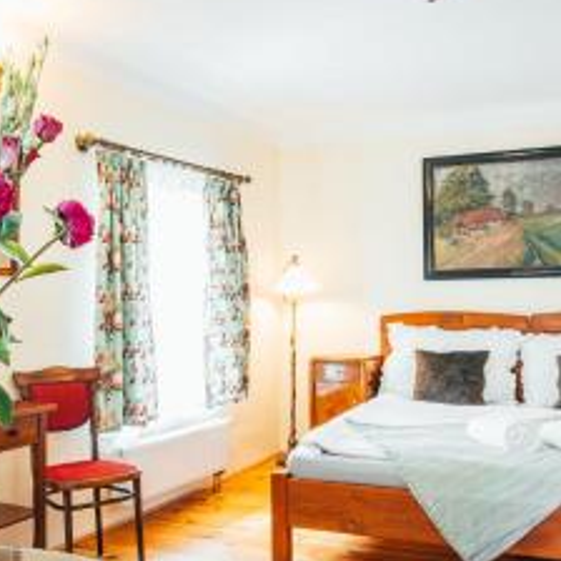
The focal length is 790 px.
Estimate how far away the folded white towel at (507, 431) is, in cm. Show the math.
Edges: (466, 431), (536, 431)
True size ≈ 30.0 cm
Size in pixels = 536 - 466 = 70 px
Distance from the camera = focal length · true size / size in pixels = 790 · 30.0 / 70 = 338.6 cm
